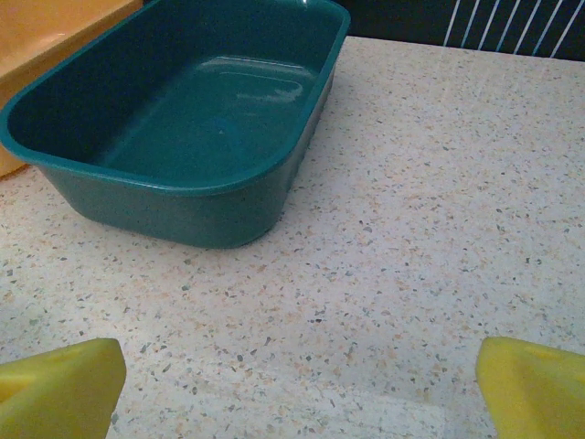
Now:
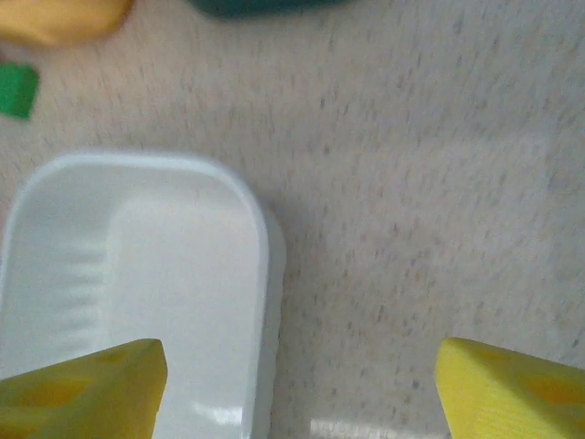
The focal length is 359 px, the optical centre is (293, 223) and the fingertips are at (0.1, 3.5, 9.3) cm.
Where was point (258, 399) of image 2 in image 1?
out of view
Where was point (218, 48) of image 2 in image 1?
[73, 242]
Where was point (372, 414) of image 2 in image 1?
out of view
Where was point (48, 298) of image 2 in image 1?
out of view
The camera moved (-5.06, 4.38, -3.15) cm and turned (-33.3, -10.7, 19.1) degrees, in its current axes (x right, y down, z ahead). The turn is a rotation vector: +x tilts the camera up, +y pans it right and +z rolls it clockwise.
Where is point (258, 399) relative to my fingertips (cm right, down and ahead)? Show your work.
Match in image 1: out of view, so can't triangulate
Estimated depth: about 18.1 cm
Right of the camera = (x - centre x) * depth / focal length = (258 - 293) * 18.1 / 359 = -1.8 cm
Down from the camera = (y - centre y) * depth / focal length = (399 - 223) * 18.1 / 359 = 8.9 cm
From the fingertips = (right, down, depth) - fingertips = (-1.8, 8.9, 18.1) - (0.1, 3.5, 9.3) = (-1.9, 5.4, 8.8) cm
Is that point where the fingertips would close? no
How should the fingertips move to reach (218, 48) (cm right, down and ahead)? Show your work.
Match in image 1: (73, 242)
Lens distortion: small
Corrected for the turn = (73, 242) rotated by (33.3, 10.7, -19.1) degrees = (125, 92)
Shift in x = 125 - 218 = -93 px
Pixels from centre = 125 - 293 = -168 px
Depth = (focal length * move right - pixels from centre * move ahead) / shift = (359 * (-5.06) - (-168) * (-3.15)) / (-93) = (-1816.54 - 529.2) / (-93) = -2345.74 / (-93) = 25.2 cm
Right of the camera = (x - centre x) * depth / focal length = (218 - 293) * 25.2 / 359 = -5.3 cm
Down from the camera = (y - centre y) * depth / focal length = (48 - 223) * 25.2 / 359 = -12.3 cm
From the fingertips = (right, down, depth) - fingertips = (-5.3, -12.3, 25.2) - (0.1, 3.5, 9.3) = (-5.4, -15.8, 15.9) cm
Is that point where the fingertips would close? no
